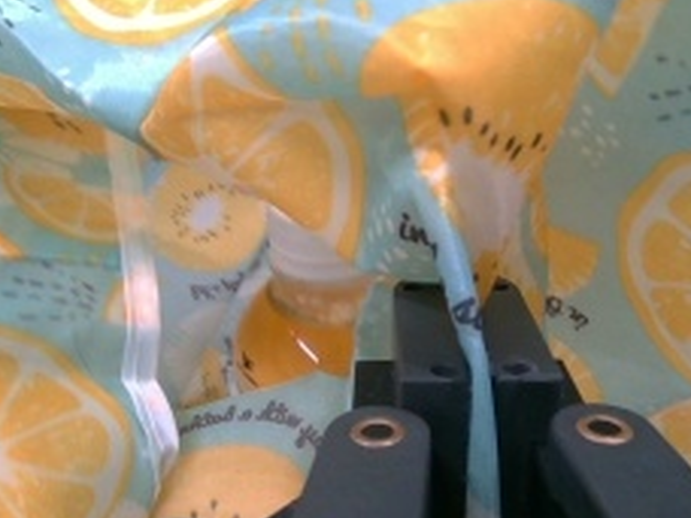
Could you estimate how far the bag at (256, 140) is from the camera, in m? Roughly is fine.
0.09 m.

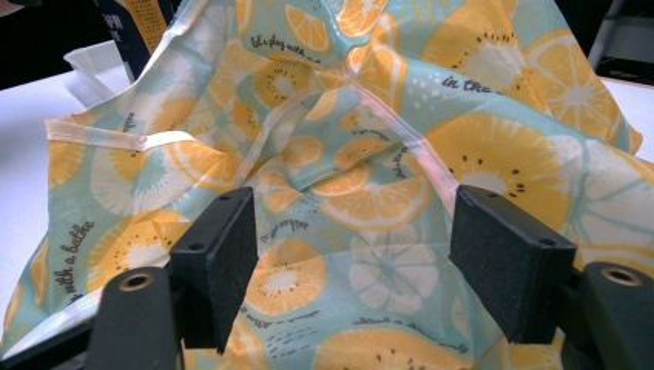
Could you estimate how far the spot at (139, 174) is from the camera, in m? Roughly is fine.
0.16 m.

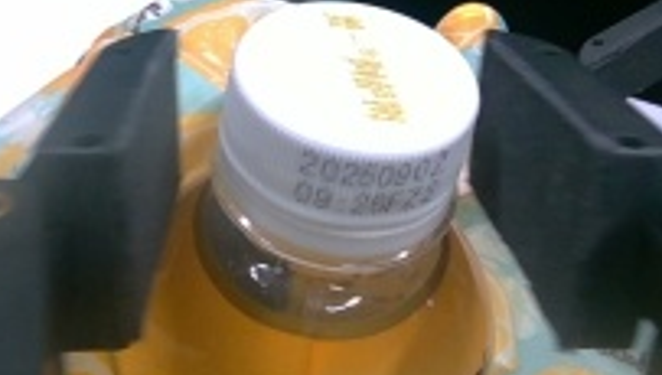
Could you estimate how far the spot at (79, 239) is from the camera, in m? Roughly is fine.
0.08 m.

